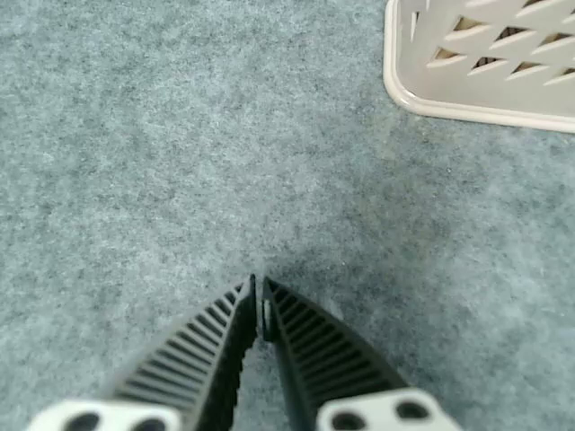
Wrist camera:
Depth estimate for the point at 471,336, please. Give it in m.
0.151
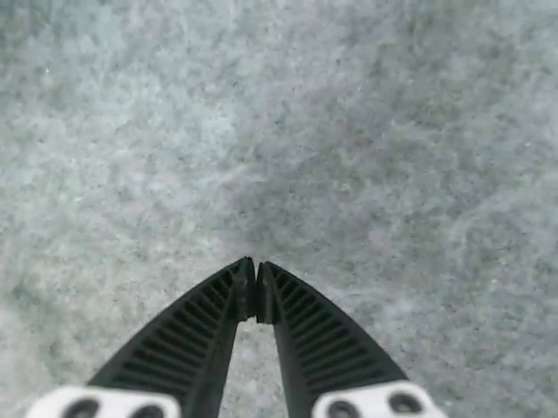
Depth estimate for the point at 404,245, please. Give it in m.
0.126
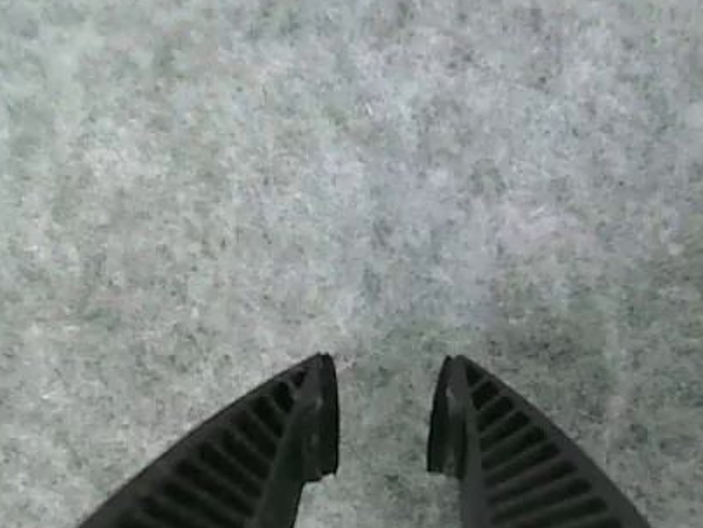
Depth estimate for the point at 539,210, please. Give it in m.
0.138
